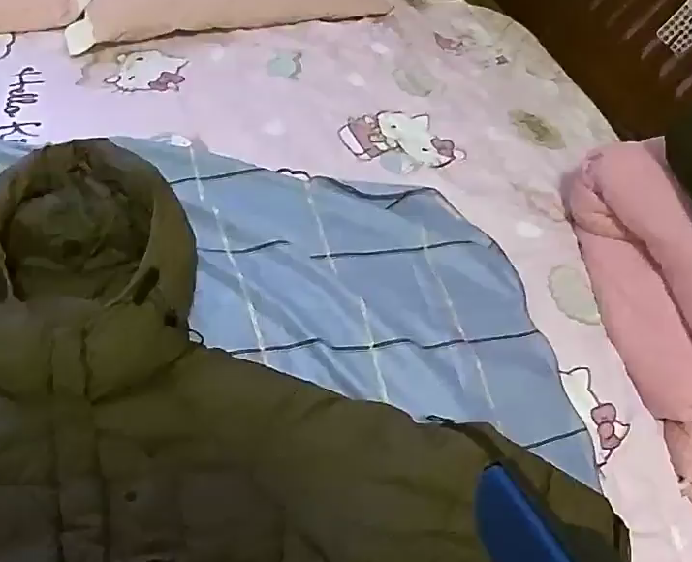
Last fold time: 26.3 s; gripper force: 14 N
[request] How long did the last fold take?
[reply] The last fold took 26.3 seconds.
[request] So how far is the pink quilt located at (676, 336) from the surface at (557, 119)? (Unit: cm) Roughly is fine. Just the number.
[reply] 66
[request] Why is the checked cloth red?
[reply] It isn't red; it's blue.
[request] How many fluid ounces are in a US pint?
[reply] 16 US fluid ounces
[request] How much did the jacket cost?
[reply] The photo can't tell me what the jacket cost.
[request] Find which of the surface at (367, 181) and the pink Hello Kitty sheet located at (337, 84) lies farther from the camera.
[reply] pink Hello Kitty sheet located at (337, 84)
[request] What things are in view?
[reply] A hooded jacket, a checked cloth, a cartoon-print sheet, folded or padded pink bedding, and a blue object at the bottom edge.
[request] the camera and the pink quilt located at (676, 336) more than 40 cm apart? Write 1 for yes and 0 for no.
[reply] 1
